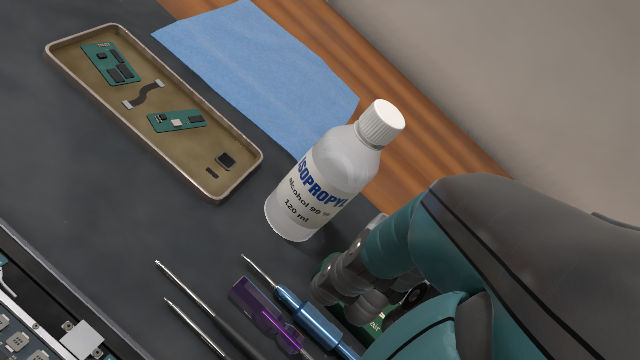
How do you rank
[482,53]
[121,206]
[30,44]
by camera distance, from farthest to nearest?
[482,53]
[30,44]
[121,206]

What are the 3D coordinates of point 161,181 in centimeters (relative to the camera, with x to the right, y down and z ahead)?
(-10.1, 0.1, 33.7)

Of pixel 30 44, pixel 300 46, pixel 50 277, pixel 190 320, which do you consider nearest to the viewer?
pixel 50 277

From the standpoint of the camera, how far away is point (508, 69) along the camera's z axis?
612 mm

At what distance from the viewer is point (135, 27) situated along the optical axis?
41.3 cm

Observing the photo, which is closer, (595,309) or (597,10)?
(595,309)

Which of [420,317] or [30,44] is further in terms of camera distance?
[30,44]

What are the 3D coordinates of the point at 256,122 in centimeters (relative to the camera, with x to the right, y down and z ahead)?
(-5.1, -4.6, 42.7)

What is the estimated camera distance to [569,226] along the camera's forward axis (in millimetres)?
86

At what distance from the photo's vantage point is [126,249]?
29.5cm

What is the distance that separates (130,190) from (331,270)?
0.573 feet

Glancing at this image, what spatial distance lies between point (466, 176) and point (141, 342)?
0.672 feet

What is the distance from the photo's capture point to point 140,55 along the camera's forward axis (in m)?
0.39

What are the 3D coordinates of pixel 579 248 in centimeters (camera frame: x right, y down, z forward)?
(3.7, 1.0, 7.5)

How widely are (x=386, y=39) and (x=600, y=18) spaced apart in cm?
23.3

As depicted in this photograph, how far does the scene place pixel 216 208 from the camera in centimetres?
35.0

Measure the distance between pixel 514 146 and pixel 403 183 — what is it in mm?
218

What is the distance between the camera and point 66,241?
278mm

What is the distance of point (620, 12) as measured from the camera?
21.39 inches

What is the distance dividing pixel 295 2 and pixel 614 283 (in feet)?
1.91

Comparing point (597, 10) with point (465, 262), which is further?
point (597, 10)

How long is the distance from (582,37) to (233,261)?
45.6cm

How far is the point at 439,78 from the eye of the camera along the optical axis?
2.130ft
